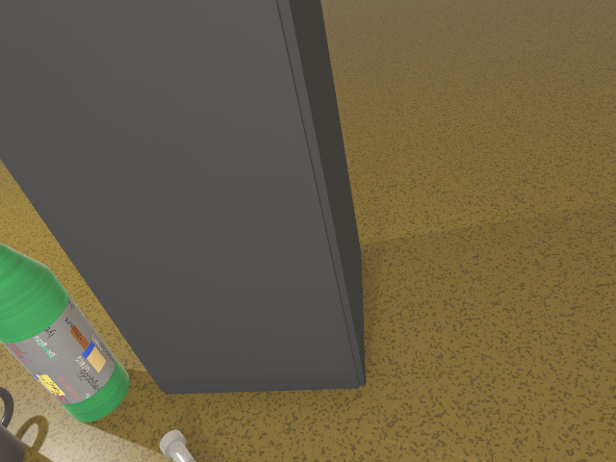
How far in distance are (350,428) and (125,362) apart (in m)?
0.313

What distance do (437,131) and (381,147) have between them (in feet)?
0.390

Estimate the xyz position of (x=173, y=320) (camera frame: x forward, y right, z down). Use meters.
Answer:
(0.435, -0.134, 0.089)

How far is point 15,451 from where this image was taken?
1.582ft

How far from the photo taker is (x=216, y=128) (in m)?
0.302

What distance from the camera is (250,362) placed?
46.9 cm

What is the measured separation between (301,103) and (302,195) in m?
0.071

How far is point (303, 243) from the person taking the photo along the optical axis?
0.360 meters

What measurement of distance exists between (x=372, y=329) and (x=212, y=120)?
1.130 ft

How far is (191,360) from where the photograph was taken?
18.74 inches

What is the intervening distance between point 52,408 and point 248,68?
503mm

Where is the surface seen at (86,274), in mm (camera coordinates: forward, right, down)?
(404, -206, 41)

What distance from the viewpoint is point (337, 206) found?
15.47 inches

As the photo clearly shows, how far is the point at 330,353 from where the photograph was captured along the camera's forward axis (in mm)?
449

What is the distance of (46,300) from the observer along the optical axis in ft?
1.400

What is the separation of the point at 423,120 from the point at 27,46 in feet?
2.645

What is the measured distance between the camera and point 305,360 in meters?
0.460

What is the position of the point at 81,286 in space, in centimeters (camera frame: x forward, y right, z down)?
(72.5, -37.9, 9.2)
